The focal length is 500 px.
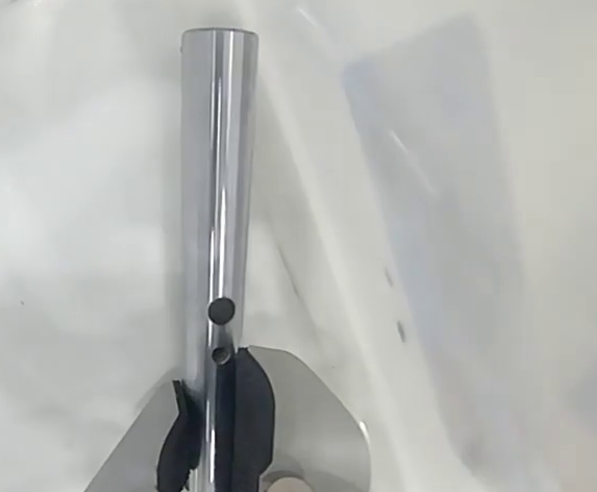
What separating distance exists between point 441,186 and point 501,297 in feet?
0.120

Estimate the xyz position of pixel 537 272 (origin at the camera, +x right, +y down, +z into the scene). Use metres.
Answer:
(0.063, 0.008, 0.144)

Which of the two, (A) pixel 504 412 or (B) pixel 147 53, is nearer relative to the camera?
(B) pixel 147 53

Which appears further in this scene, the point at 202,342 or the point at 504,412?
the point at 504,412

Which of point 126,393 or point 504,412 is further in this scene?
point 504,412

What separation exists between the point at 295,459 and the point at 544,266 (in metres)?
0.091

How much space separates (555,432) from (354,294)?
0.083 m

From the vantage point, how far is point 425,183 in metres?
0.131

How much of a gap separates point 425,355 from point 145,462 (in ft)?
0.279

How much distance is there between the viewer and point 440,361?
14.4 cm

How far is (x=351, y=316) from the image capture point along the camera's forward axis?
0.135m

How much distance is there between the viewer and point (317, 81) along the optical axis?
120mm

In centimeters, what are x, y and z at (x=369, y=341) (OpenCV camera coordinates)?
(1.8, 2.7, 13.8)

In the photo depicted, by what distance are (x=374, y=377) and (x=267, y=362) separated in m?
0.040

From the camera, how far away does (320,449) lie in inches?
3.66

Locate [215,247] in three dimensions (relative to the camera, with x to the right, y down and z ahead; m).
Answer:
(-0.020, 0.001, 0.115)

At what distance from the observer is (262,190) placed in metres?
0.123

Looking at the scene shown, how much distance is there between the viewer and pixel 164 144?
0.380ft

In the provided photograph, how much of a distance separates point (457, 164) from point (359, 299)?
0.040 metres

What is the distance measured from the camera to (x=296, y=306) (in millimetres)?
130

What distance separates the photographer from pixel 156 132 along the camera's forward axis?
11.5cm
